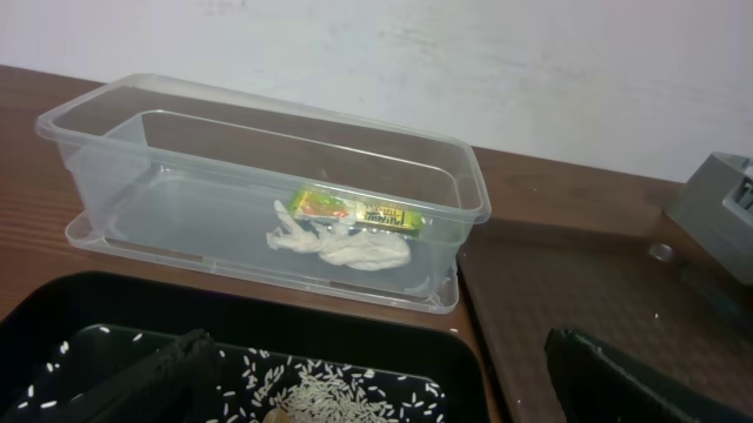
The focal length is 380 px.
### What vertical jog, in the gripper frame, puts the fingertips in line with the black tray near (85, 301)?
Move 8.1 cm down.

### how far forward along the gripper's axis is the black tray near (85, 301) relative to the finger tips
Approximately 11.5 cm.

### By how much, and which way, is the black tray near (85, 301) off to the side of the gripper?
Approximately 18.3 cm to the left.

